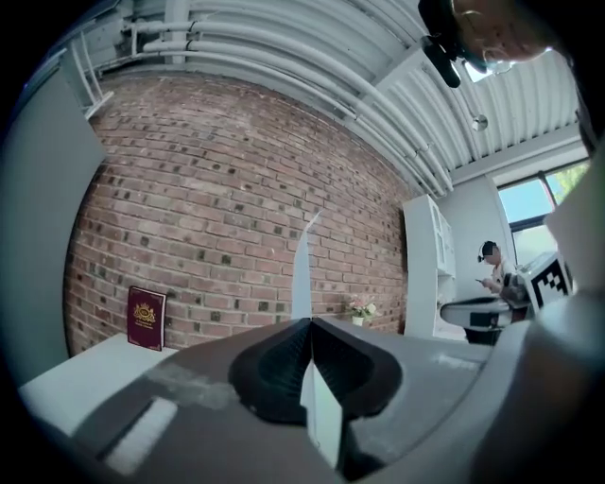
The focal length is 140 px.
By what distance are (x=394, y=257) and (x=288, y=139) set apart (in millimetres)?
1160

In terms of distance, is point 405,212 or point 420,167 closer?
point 405,212

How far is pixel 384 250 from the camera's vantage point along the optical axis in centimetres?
99.4

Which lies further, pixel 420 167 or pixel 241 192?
pixel 420 167

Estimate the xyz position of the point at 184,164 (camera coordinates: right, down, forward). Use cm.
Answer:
(-55.7, -37.3, 49.3)

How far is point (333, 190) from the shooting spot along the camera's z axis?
85.5 cm

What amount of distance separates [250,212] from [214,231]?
0.175 metres

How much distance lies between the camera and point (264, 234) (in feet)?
2.036

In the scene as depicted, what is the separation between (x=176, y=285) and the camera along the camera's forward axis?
42.7 cm

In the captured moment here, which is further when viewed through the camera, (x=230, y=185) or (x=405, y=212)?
(x=405, y=212)

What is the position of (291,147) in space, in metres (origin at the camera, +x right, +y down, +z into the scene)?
(-0.083, -0.587, 0.770)

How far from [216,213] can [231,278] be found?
281 millimetres

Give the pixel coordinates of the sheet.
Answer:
(302, 274)

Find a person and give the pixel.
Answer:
(500, 270)

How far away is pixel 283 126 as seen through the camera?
0.775 metres

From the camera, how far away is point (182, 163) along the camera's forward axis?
48.9cm

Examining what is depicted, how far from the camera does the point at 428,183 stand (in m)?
1.488

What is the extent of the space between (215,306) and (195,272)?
154 millimetres

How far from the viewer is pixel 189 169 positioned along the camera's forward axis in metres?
0.502
